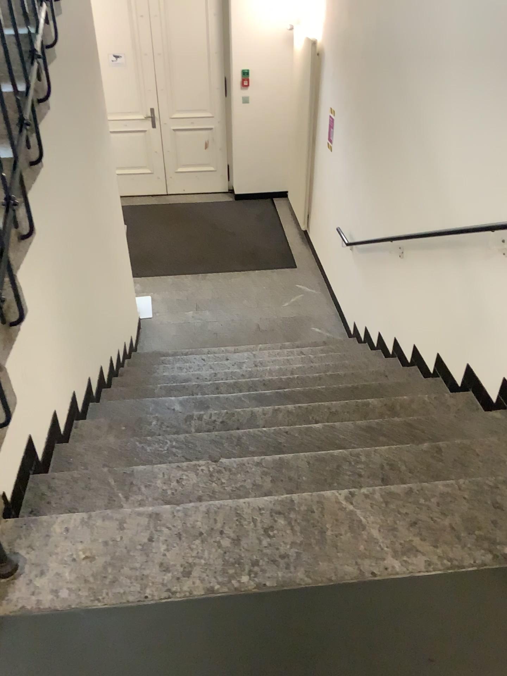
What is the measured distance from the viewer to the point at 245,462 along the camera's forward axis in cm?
210

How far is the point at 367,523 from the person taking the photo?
5.34ft

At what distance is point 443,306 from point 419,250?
1.54 feet

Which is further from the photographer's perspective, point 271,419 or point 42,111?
point 271,419

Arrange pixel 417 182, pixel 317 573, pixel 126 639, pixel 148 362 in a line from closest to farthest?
pixel 126 639
pixel 317 573
pixel 417 182
pixel 148 362

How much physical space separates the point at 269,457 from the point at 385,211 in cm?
231

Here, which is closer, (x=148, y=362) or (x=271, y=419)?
(x=271, y=419)

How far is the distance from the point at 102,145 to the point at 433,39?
6.88ft

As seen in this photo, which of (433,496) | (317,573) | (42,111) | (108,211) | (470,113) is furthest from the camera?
(108,211)

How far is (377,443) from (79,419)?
4.55 ft

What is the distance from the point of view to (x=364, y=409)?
8.89 ft

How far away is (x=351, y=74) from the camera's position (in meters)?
4.54

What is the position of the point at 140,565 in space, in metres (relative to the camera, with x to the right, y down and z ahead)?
(-0.30, 0.63, 1.52)

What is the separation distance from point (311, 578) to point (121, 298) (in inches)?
111

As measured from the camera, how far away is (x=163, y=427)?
8.38 ft

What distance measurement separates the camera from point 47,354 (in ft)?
7.02

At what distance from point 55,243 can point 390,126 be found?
239 cm

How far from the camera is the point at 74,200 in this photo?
2.81 metres

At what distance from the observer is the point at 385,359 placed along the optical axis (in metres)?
4.01

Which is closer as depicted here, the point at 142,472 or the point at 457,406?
the point at 142,472

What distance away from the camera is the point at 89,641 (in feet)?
4.43

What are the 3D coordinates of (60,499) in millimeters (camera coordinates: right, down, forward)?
(-633, 556, 1850)

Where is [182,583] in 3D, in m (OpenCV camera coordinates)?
(-0.18, 0.66, 1.47)
